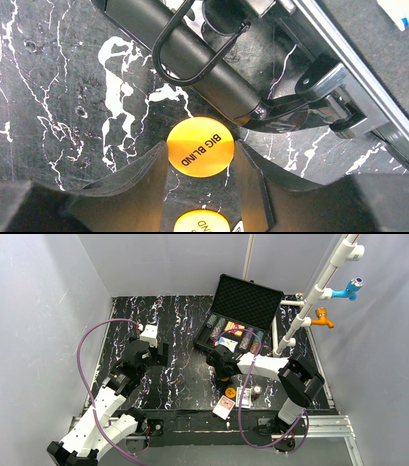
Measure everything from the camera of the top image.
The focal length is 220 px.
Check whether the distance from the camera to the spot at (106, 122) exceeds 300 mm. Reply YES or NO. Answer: NO
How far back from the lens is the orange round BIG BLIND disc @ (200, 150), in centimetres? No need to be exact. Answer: 15 cm
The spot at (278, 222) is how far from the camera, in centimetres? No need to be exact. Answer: 6 cm
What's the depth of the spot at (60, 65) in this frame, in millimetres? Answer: 129 mm
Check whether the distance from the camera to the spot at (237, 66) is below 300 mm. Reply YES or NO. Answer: YES
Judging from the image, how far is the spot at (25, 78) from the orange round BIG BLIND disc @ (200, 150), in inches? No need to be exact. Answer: 5 in
